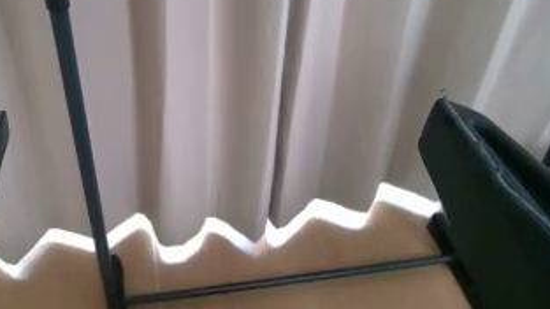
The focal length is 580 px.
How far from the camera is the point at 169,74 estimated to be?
100.6 centimetres

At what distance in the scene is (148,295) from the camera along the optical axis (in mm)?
1235

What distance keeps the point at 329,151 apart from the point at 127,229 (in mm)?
503

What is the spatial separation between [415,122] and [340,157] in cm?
17.7

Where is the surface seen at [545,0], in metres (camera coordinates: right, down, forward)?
(0.503, -0.293, 1.186)

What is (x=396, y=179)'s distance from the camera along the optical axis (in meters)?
1.470

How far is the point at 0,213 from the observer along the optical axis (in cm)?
115.4

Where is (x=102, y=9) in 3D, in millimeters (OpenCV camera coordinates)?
(-283, -240, 906)

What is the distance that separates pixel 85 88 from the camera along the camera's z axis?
99.9 centimetres

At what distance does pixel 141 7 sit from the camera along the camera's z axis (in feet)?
3.037

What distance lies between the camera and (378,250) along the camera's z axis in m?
1.394

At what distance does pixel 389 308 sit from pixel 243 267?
12.69 inches

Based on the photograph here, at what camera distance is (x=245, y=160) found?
1.211 meters

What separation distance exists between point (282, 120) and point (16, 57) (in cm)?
51.3

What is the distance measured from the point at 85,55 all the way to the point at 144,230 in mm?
535

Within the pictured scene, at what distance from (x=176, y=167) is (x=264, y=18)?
0.367m

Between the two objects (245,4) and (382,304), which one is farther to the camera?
(382,304)

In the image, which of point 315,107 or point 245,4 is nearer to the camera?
point 245,4

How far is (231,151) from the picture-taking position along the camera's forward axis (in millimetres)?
1212

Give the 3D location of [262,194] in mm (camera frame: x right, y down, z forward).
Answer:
(-32, 84, 1267)
